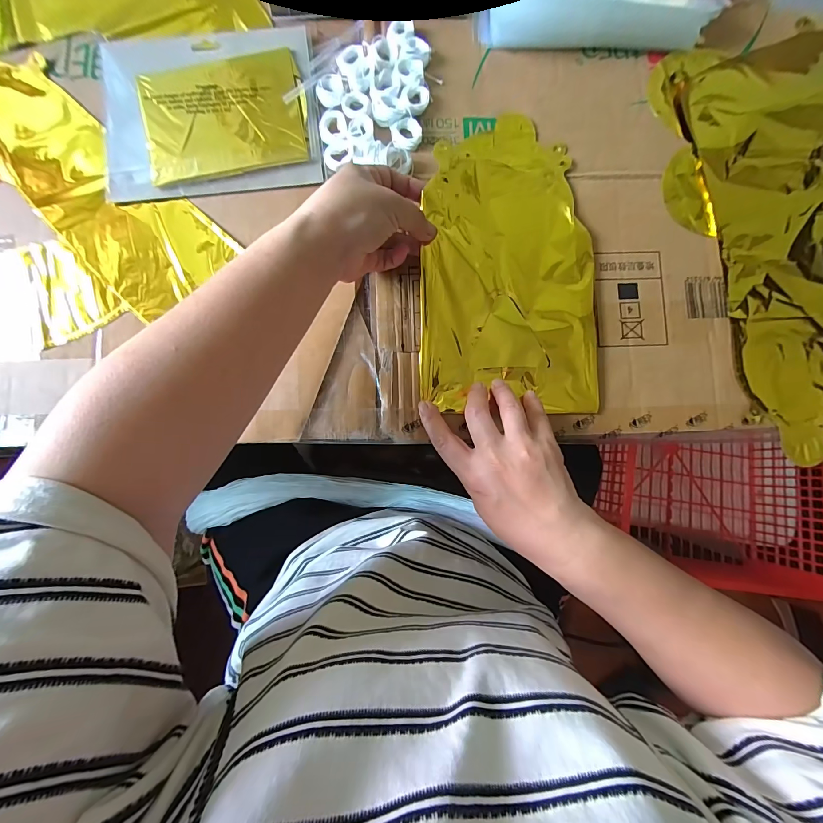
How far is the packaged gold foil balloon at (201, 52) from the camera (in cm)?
33.0
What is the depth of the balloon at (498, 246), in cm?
31.6
